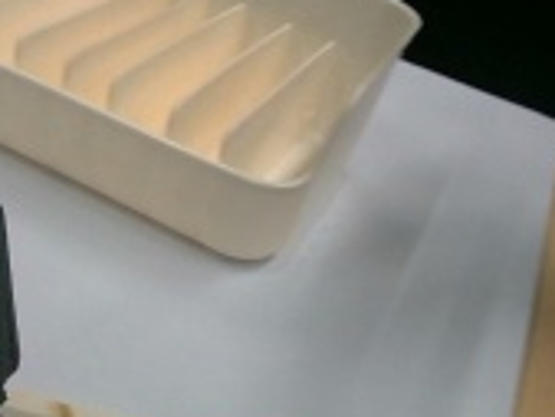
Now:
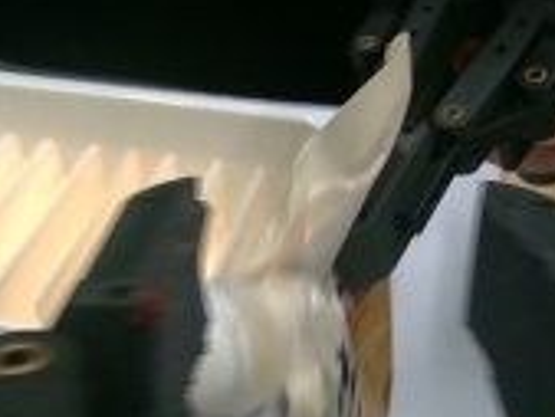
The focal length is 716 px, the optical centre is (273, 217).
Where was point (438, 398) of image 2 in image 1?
[450, 320]
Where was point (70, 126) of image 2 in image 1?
out of view
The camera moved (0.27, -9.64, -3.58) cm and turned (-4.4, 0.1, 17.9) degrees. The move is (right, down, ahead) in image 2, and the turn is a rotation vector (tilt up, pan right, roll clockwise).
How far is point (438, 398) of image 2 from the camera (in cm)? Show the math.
Same point in image 1: (450, 320)
Lens distortion: small
Corrected for the turn = (450, 320) rotated by (4.4, -0.1, -17.9) degrees = (462, 207)
Disparity in y = 207 - 398 = -191 px
Pixels from centre = 207 - 217 = -10 px
Depth = (focal length * move down - pixels from centre * move ahead) / disparity = (716 * (-9.64) - (-10) * (-3.58)) / (-191) = (-6902.24 - 35.8) / (-191) = -6938.04 / (-191) = 36.3 cm
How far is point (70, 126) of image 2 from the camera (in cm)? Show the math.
Same point in image 1: out of view, so can't triangulate
Depth by eye ≈ 41.8 cm
